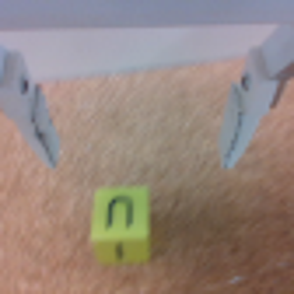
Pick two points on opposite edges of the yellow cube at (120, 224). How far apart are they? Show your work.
Real size ≈ 3.3 cm
Edge pixels: (92, 224), (148, 224)
Apparent size = 148 − 92 = 56 px
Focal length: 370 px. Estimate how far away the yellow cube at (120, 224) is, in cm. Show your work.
Distance from the camera = focal length × real size ÷ apparent size = 370 × 3.3 ÷ 56 = 21.8 cm
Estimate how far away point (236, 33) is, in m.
0.35
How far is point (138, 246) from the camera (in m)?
0.23
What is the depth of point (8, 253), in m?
0.25
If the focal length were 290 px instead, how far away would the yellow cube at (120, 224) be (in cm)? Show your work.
Distance from the camera = focal length × real size ÷ apparent size = 290 × 3.3 ÷ 56 = 17.1 cm
